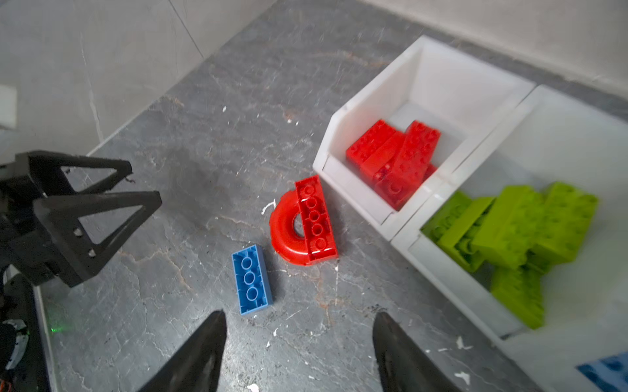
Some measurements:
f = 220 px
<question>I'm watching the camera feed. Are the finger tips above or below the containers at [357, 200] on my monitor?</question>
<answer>The finger tips appear below the containers at [357, 200] in the 2D image.</answer>
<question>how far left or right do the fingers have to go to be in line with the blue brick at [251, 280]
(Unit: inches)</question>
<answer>Around 2 in left.</answer>
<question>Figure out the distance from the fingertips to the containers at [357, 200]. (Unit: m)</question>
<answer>About 0.16 m from the containers at [357, 200].</answer>
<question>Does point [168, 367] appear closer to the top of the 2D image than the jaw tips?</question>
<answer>No.</answer>
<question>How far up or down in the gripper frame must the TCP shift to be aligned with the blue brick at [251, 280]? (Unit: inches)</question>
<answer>The gripper should go 4 in down.</answer>
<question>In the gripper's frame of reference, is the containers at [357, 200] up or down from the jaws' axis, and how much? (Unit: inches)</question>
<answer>Move 1 in down.</answer>
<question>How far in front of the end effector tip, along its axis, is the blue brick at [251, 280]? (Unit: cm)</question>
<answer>About 12 cm, forward only.</answer>
